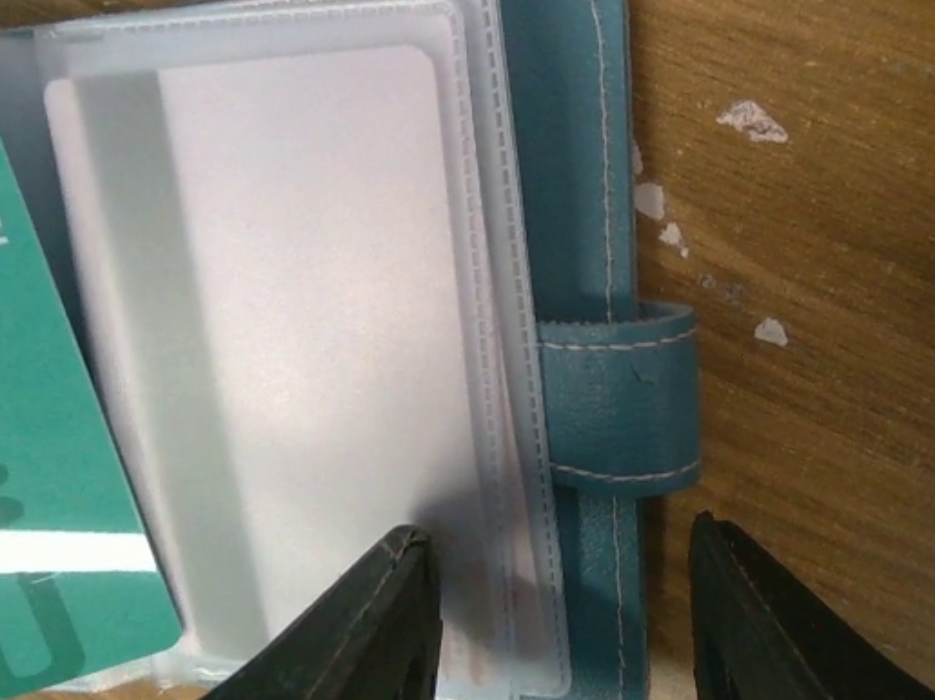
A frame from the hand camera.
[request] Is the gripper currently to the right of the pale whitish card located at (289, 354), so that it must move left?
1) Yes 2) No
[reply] 1
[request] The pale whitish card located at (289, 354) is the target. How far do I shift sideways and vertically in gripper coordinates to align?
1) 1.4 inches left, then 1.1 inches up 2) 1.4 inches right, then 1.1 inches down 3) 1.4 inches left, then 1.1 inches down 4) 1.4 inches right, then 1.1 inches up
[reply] 1
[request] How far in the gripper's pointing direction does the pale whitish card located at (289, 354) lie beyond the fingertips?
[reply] 0.3 inches
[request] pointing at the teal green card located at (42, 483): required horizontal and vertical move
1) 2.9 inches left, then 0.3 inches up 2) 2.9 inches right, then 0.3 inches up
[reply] 1
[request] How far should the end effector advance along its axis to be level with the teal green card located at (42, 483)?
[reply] 0.3 inches
